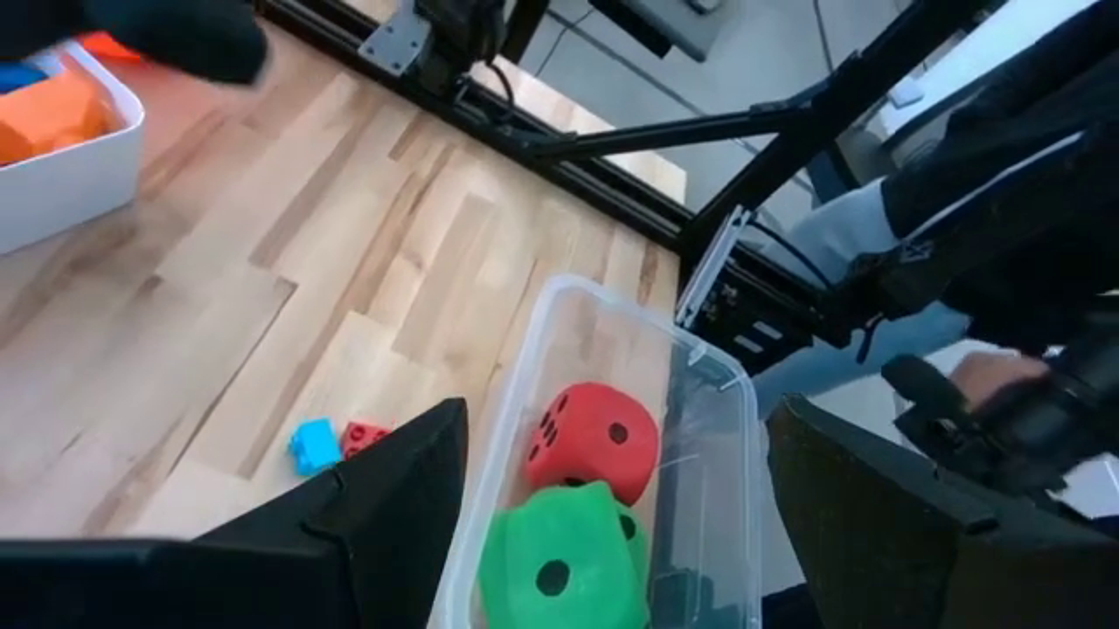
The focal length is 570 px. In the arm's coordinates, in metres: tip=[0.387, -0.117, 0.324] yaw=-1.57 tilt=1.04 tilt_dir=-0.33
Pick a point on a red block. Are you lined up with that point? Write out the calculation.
Red block: at (597, 437)
Spot straight below the gripper: (322, 617)
Gap right in the image ≈ 0.162 m
Gap up in the image ≈ 0.126 m
Image right, in the arm's axes = (cos(yaw), sin(yaw)) = (cos(-1.57), sin(-1.57)) = (0.001, -1.000)
Image up, in the arm's axes = (-sin(yaw), cos(yaw)) = (1.000, 0.001)
Move = gap right * image right + gap up * image up = 0.162 * (0.001, -1.000) + 0.126 * (1.000, 0.001) = (0.126, -0.162) m
New position = tip + move = (0.387, -0.117) + (0.126, -0.162) = (0.513, -0.279) m
Length of the move = sqrt(0.126^2 + (-0.162)^2) = 0.205 m
Lined up (within 0.02 m)? 0.205 >= 0.02, so no
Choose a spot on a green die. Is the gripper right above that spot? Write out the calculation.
Green die: at (562, 573)
Spot straight below the gripper: (322, 617)
Gap right in the image ≈ 0.092 m
Gap up in the image ≈ 0.010 m
Image right, in the arm's axes = (cos(yaw), sin(yaw)) = (cos(-1.57), sin(-1.57)) = (0.001, -1.000)
Image up, in the arm's axes = (-sin(yaw), cos(yaw)) = (1.000, 0.001)
Move = gap right * image right + gap up * image up = 0.092 * (0.001, -1.000) + 0.010 * (1.000, 0.001) = (0.010, -0.092) m
New position = tip + move = (0.387, -0.117) + (0.010, -0.092) = (0.397, -0.209) m
Length of the move = sqrt(0.010^2 + (-0.092)^2) = 0.093 m
Lined up (within 0.02 m)? 0.093 >= 0.02, so no
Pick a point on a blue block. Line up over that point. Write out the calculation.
Blue block: at (312, 446)
Spot straight below the gripper: (322, 617)
Gap right in the image ≈ -0.033 m
Gap up in the image ≈ 0.096 m
Image right, in the arm's axes = (cos(yaw), sin(yaw)) = (cos(-1.57), sin(-1.57)) = (0.001, -1.000)
Image up, in the arm's axes = (-sin(yaw), cos(yaw)) = (1.000, 0.001)
Move = gap right * image right + gap up * image up = -0.033 * (0.001, -1.000) + 0.096 * (1.000, 0.001) = (0.096, 0.033) m
New position = tip + move = (0.387, -0.117) + (0.096, 0.033) = (0.483, -0.084) m
Length of the move = sqrt(0.096^2 + 0.033^2) = 0.102 m
Lined up before the move (within 0.02 m)? 0.102 >= 0.02, so no
